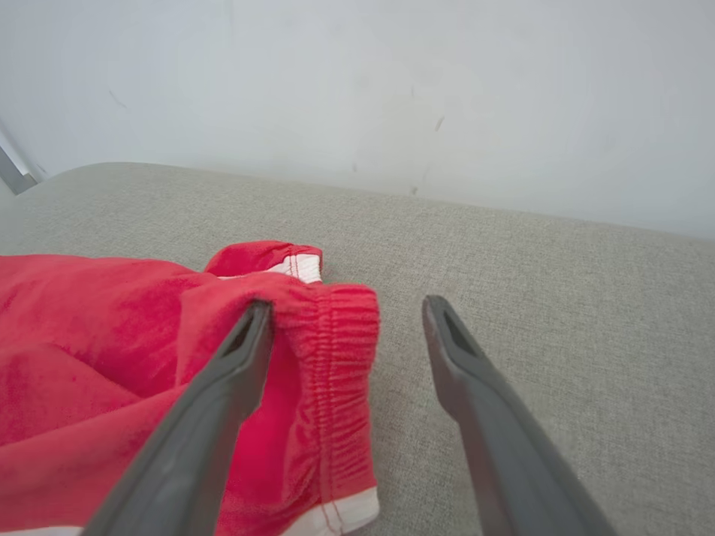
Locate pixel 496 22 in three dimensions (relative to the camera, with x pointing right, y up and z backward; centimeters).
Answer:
(12.8, 22.6, -33.2)

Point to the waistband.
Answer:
[338, 359]

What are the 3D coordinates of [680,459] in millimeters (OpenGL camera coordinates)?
(127, -76, -139)

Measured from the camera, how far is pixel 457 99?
39.1 cm

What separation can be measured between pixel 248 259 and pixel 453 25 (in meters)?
0.309

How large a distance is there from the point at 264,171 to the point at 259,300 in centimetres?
51.5

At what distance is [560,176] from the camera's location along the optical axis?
0.398 metres

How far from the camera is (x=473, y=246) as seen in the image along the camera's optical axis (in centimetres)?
25.2

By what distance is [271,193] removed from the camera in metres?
0.345

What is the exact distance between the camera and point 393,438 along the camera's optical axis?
15.7cm

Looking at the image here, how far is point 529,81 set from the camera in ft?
1.155

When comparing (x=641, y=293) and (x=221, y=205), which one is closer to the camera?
(x=641, y=293)

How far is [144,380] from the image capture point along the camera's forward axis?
0.174 meters

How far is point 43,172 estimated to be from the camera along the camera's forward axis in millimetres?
870

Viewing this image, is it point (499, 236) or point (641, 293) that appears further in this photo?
point (499, 236)

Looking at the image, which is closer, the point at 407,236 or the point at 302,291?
the point at 302,291

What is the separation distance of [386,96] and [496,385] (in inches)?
16.21

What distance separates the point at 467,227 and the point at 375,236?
70mm
